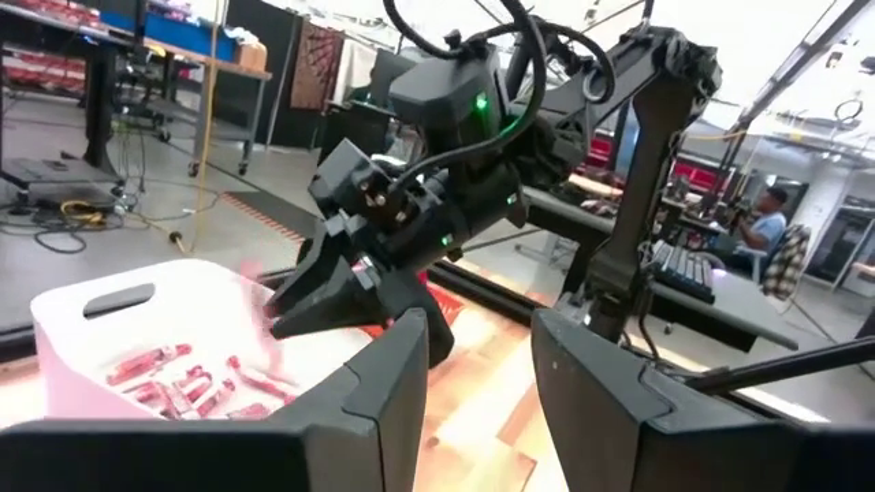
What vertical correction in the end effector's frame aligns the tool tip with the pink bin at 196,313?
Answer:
5.1 inches down.
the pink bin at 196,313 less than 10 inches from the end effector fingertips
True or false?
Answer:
False.
